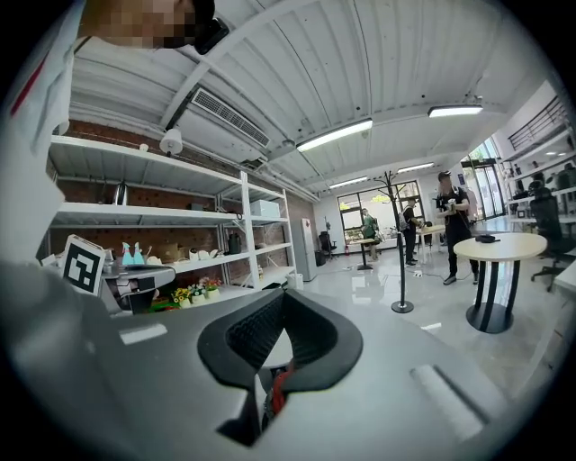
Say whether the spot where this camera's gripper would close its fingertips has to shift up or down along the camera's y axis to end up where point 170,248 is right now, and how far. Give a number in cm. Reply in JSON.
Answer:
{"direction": "down", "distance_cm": 15.1}

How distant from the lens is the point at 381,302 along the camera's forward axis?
146.8 centimetres

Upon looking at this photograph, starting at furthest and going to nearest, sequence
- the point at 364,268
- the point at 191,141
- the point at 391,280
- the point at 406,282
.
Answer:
the point at 364,268
the point at 391,280
the point at 406,282
the point at 191,141

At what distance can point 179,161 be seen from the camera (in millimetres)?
857

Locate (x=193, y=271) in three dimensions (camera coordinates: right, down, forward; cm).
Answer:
(-109.1, 54.7, 136.5)

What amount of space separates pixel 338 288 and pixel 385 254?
2.92m

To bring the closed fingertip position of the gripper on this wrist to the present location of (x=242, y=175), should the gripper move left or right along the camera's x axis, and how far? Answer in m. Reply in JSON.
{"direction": "left", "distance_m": 0.510}

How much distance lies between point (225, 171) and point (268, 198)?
2.840 ft

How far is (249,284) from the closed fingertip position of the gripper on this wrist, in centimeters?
160.3

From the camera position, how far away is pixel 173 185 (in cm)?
118.8

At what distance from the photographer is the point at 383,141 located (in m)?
2.31

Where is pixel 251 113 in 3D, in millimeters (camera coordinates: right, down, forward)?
(-489, -1544, 1540)

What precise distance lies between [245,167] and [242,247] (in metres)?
1.42

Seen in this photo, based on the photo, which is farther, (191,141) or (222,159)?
(222,159)

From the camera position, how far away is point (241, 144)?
5.600 feet

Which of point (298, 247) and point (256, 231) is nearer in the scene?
point (256, 231)

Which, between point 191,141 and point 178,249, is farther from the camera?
point 191,141

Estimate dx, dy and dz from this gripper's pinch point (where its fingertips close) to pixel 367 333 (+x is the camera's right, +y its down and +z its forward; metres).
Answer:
(0.809, 1.026, 0.905)

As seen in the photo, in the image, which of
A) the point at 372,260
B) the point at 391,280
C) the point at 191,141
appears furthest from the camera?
the point at 372,260

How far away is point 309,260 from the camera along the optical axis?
9.785ft

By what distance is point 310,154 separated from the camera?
279.4cm

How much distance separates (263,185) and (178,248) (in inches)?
93.19

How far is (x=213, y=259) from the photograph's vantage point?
1.03 meters

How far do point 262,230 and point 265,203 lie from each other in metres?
0.82

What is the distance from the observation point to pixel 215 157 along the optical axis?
175.0cm

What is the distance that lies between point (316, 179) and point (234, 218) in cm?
332.4

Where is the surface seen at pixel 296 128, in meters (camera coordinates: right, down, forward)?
(0.160, -1.584, 1.941)
